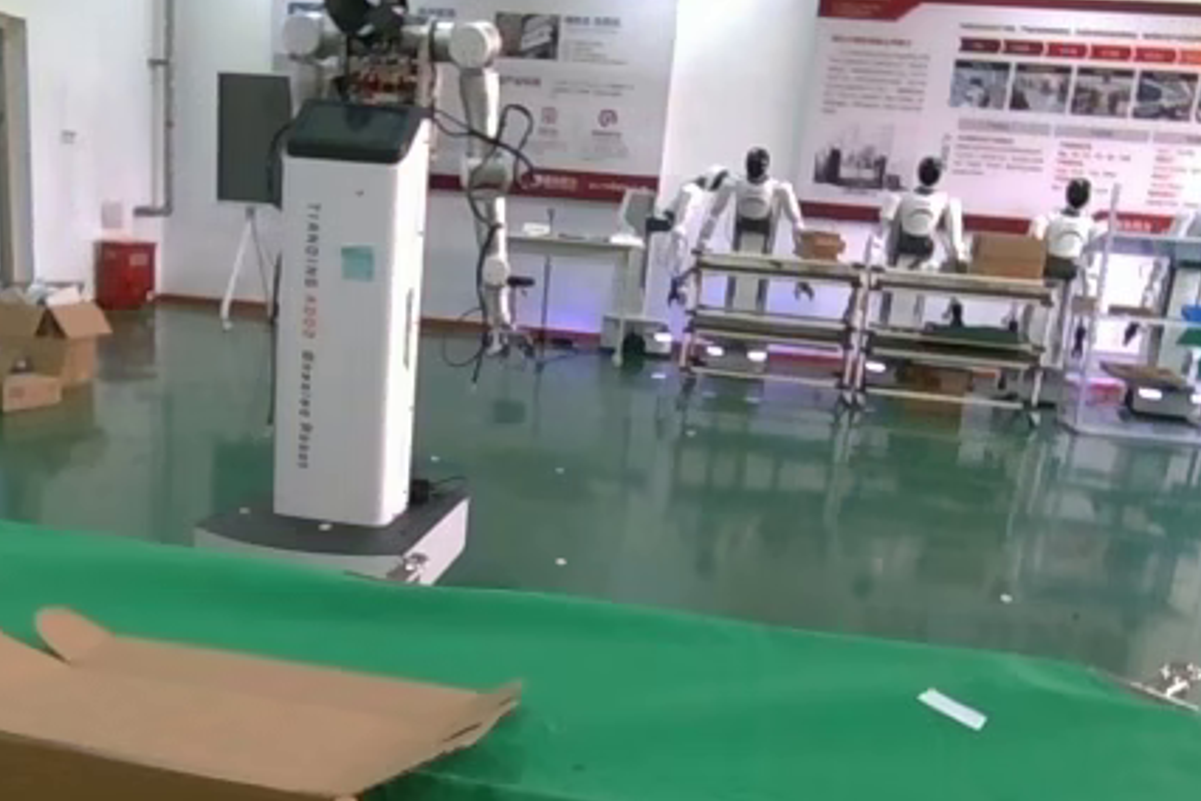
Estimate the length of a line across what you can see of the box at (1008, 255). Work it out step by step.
Real span ~ 34.0 cm
Edges: (975, 252), (1045, 259)
Span in pixels = sqrt((1045 - 975)**2 + (259 - 252)**2) = 70 px
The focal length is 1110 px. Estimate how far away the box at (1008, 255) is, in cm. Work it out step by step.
Depth = focal length * real span / span in pixels = 1110 * 34.0 / 70 = 539.1 cm
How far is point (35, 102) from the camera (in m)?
6.107
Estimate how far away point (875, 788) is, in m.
0.568
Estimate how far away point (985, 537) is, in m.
3.784
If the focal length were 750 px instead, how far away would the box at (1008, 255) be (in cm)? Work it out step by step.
Depth = focal length * real span / span in pixels = 750 * 34.0 / 70 = 364.3 cm
